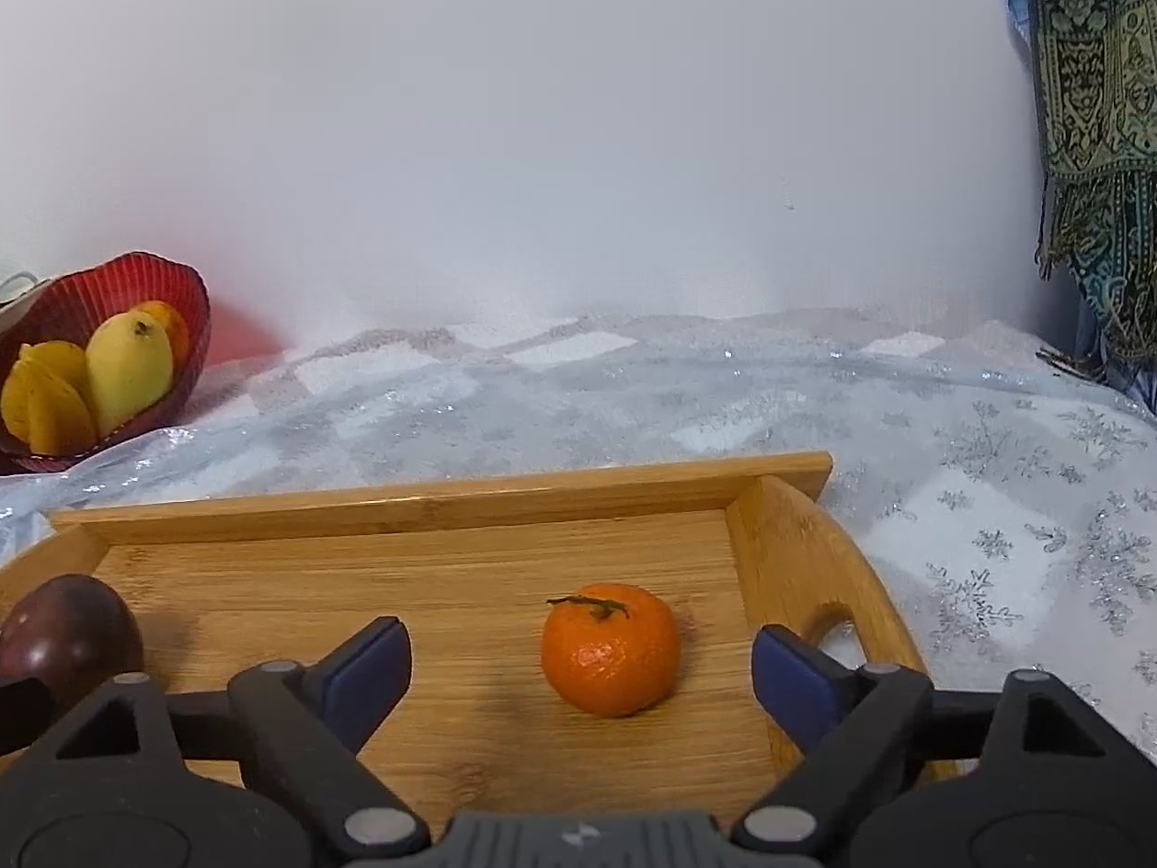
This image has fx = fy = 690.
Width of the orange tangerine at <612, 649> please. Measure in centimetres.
Edge to edge, the orange tangerine at <612, 649> spans 4.0cm.
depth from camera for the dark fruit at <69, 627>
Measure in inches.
The distance from the camera to the dark fruit at <69, 627> is 7.4in.
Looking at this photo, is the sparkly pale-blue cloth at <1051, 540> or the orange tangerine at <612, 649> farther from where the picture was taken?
Of the sparkly pale-blue cloth at <1051, 540> and the orange tangerine at <612, 649>, the more remote from the camera is the sparkly pale-blue cloth.
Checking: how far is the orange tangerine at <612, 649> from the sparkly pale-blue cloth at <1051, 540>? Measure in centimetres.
Straight-line distance, the orange tangerine at <612, 649> to the sparkly pale-blue cloth at <1051, 540>: 19.7cm.
